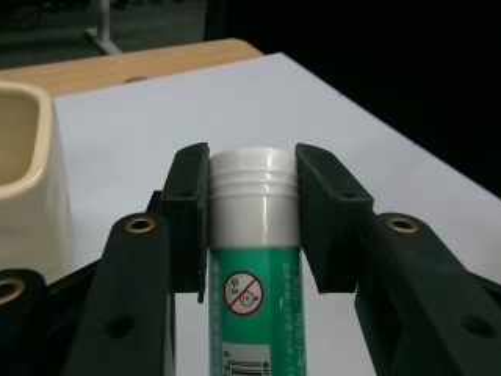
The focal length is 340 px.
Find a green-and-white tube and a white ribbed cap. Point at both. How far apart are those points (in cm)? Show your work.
Green-and-white tube: at (257, 318), depth ≈ 8.3 cm
White ribbed cap: at (252, 195), depth ≈ 8.8 cm
Gap in the image plane ≈ 3.0 cm
Depth gap = 8.8 − 8.3 = 0.5 cm
Straight-line distance = √(gap in the image plane² + depth gap²) = √(3.0² + 0.5²) = 3.0 cm
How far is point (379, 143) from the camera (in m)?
0.425
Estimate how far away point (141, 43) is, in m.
1.866
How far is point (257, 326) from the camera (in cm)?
8.2
